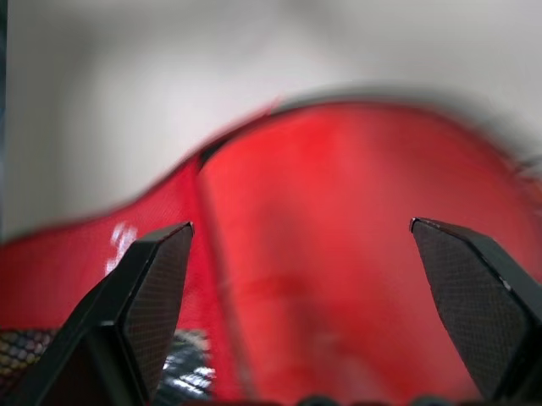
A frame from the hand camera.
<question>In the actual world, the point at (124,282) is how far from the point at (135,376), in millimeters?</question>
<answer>18</answer>
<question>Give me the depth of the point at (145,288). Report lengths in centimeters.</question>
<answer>6.7</answer>
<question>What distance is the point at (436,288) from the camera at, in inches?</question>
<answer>3.5</answer>
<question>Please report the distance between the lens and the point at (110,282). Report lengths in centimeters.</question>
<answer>6.6</answer>
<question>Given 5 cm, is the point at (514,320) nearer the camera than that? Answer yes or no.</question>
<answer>No.</answer>
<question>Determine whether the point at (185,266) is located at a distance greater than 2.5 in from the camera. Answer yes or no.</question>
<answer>Yes.</answer>
